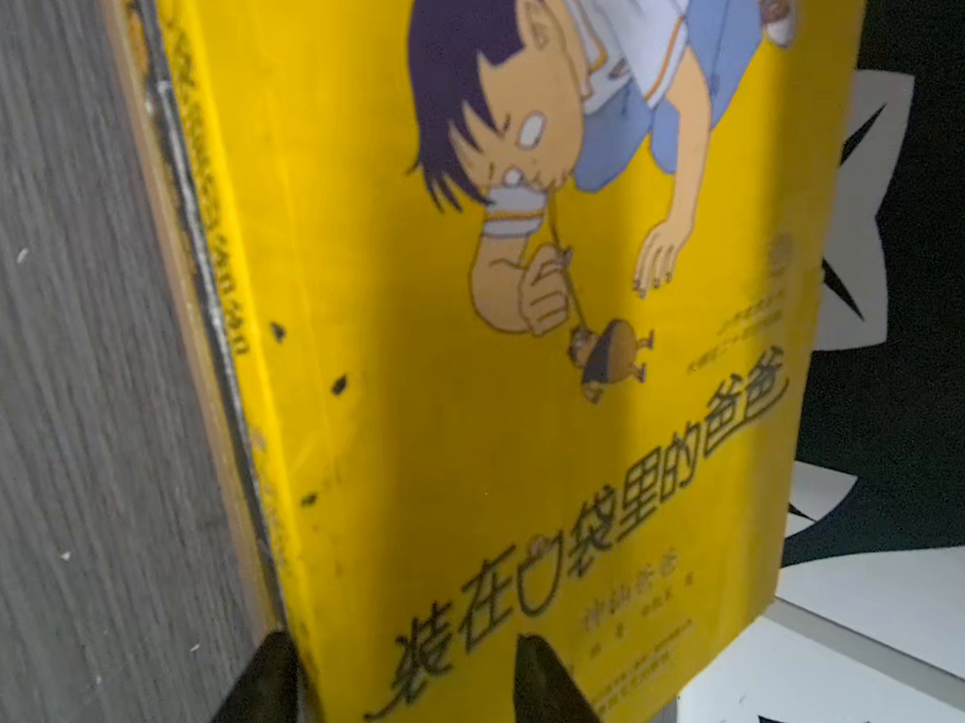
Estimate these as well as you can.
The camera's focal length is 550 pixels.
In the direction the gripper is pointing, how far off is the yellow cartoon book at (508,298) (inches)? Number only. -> 0.8
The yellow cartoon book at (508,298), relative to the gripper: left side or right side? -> right
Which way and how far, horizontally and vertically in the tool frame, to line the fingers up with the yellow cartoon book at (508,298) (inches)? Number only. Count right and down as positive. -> 0.7, -2.2
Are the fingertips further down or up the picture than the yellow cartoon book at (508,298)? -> down
